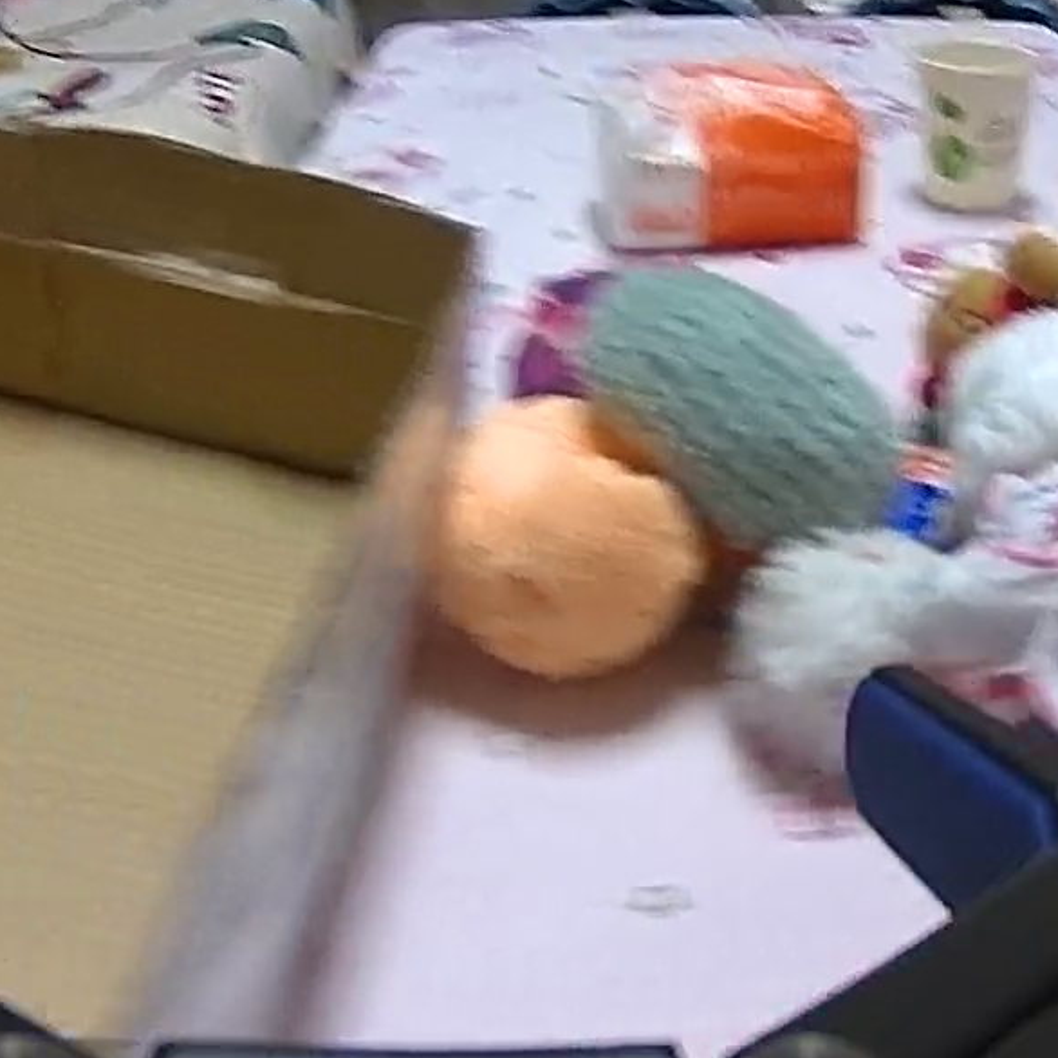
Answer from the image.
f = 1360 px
(1) After mirroring the image top-to-bottom, is the paper cup on the left or right side?
Solution: right
(2) If a waterline drawn on the image rose steadily from its bottom edge, which of the paper cup or the green knitted ball would it reach first?
Solution: the green knitted ball
(3) Looking from the camera, where would a wedge on the paper cup stop it from drifting sideways into the orange package, right or left?
Solution: left
(4) Would it be correct to say the green knitted ball sits farther from the lens than the paper cup?
Solution: no
(5) To centre the cardboard box near (85, 419) in the next shot, should the wrist yaw right or left?
Solution: left
(6) Is the part of the cardboard box near (85, 419) lost if only the right half of the frame is kept?
Solution: yes
